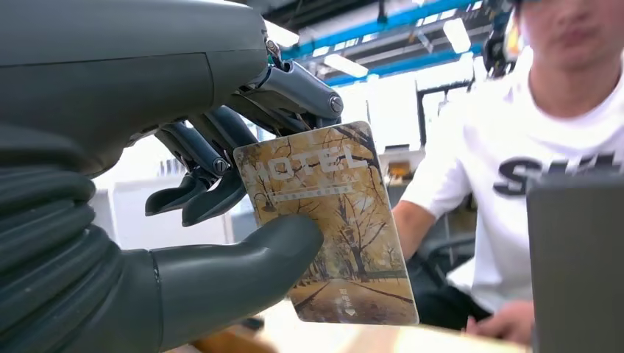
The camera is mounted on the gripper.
What is the direct line distance between point [485, 204] and point [528, 174]?
1: 89 millimeters
2: 47 millimeters
1
If I'm looking through this camera, how far away is point [485, 204]?
1: 316 millimeters
2: 603 millimeters
2
Point [469, 171] — depth?
1: 879 millimeters
2: 1799 millimeters
3: 614 millimeters
4: 1257 millimeters
3
